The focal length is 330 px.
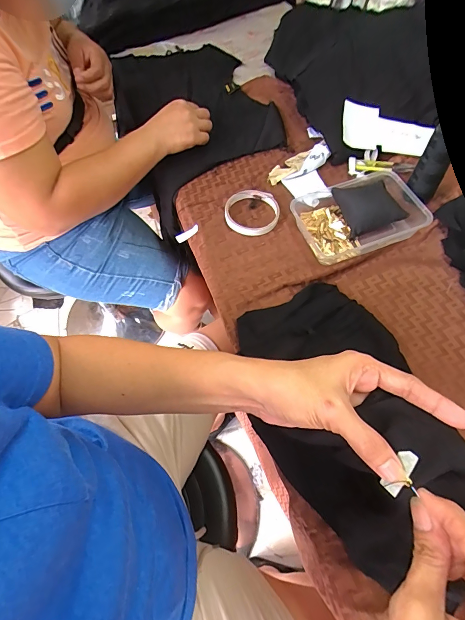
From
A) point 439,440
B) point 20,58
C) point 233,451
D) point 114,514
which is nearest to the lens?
point 439,440

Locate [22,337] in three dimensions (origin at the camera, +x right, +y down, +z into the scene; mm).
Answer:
(-187, 25, 296)

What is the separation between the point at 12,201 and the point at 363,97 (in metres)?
0.572

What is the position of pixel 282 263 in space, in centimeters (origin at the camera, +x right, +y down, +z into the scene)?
(7.3, -6.8, 48.6)

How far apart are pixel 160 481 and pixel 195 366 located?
8.96 inches

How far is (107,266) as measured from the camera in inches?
26.35

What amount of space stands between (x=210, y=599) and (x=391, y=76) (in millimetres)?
821

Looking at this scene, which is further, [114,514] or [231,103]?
[231,103]

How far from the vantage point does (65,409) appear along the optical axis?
0.340m

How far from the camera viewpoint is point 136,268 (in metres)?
0.688

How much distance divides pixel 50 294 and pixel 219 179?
1.592 feet

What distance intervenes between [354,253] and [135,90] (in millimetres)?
704

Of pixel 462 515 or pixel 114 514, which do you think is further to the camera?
pixel 114 514

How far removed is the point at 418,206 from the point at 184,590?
1.898ft

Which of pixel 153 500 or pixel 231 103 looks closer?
pixel 153 500

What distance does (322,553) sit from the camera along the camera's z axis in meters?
0.348

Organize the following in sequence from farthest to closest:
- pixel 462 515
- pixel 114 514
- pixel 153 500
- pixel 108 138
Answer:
pixel 108 138
pixel 153 500
pixel 114 514
pixel 462 515

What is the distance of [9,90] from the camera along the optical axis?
41.0 cm

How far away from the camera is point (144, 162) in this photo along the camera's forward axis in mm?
544

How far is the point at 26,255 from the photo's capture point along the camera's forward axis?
2.170 ft

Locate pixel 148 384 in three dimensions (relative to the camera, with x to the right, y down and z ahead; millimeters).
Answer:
(-75, 67, 297)

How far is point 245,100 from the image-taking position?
0.687 metres

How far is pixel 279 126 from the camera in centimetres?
61.7
